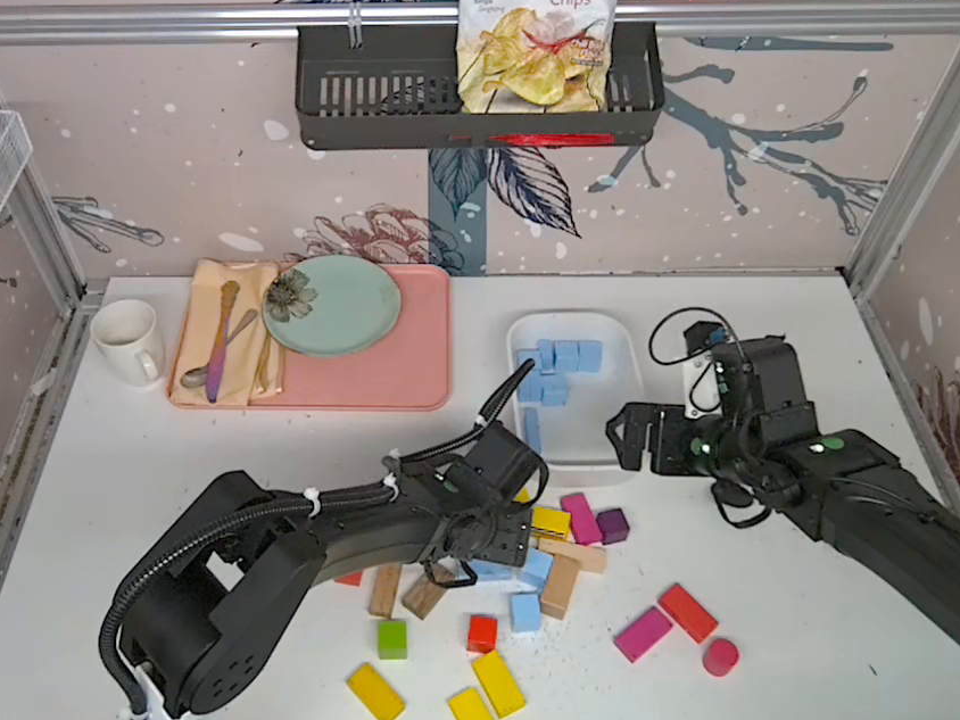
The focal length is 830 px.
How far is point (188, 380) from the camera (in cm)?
109.4
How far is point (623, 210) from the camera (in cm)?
119.5
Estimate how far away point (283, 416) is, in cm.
107.3
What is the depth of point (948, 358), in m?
1.075
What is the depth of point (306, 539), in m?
0.534
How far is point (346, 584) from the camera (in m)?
0.931
